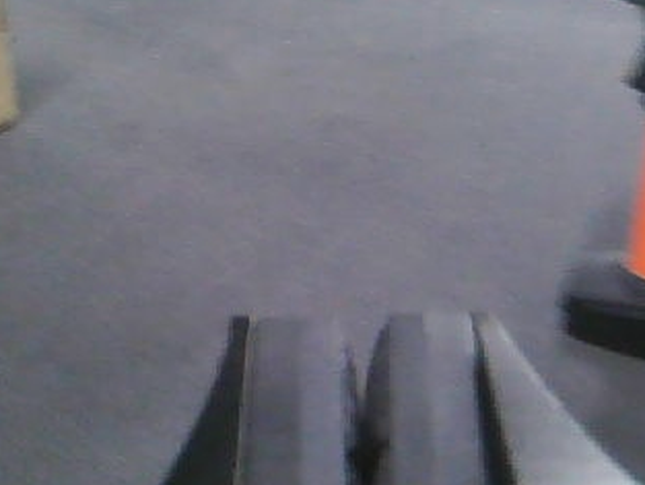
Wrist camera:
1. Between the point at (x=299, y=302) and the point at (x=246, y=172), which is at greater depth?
the point at (x=246, y=172)
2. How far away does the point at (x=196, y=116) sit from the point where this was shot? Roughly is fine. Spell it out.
twenty-three inches
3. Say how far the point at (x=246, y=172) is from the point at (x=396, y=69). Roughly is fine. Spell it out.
eight inches
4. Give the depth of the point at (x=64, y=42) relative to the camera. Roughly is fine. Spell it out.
twenty-eight inches
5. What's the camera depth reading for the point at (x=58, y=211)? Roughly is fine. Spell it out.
nineteen inches
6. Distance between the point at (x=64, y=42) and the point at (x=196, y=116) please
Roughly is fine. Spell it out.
seven inches
